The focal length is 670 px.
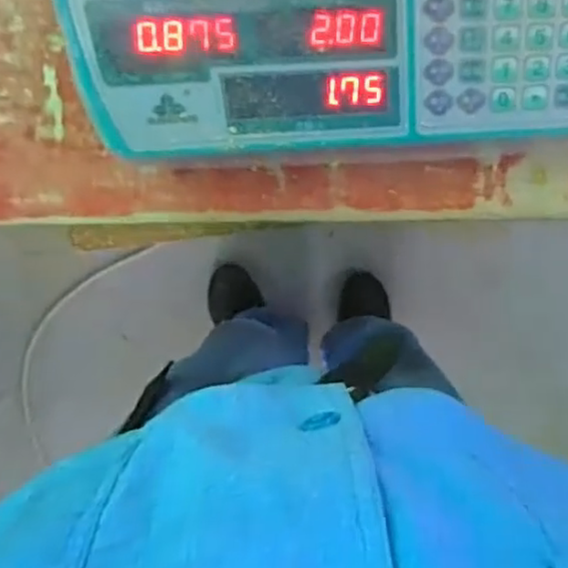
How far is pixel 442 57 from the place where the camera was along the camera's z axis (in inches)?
13.05

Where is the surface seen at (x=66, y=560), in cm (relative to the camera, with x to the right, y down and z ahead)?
(-6.2, 8.2, 23.3)

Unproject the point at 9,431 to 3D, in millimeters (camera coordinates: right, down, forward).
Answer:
(-446, 238, 1298)

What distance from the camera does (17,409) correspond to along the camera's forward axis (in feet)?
4.271

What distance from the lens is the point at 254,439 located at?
10.69 inches

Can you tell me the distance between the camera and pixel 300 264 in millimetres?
1244

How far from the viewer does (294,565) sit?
0.219m

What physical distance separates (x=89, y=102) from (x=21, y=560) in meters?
0.221

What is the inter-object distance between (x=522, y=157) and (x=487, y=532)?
23.1 cm

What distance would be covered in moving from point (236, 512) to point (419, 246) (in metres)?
1.069

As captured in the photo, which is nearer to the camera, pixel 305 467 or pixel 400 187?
pixel 305 467

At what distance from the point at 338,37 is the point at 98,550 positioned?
244 mm

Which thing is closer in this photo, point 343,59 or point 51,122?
point 343,59

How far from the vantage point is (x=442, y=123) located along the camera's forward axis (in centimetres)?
35.2

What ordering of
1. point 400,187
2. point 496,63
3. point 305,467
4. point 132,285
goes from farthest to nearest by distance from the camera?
1. point 132,285
2. point 400,187
3. point 496,63
4. point 305,467

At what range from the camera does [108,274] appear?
1255 mm

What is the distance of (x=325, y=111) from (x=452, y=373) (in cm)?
103.8

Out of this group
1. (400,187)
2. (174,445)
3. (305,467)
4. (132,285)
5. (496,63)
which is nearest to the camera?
(305,467)

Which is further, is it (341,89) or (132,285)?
(132,285)

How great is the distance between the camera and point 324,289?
49.60 inches

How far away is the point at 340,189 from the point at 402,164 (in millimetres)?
41

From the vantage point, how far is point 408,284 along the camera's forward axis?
126.6 cm

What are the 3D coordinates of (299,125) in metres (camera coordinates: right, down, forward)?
(0.010, -0.087, 0.359)
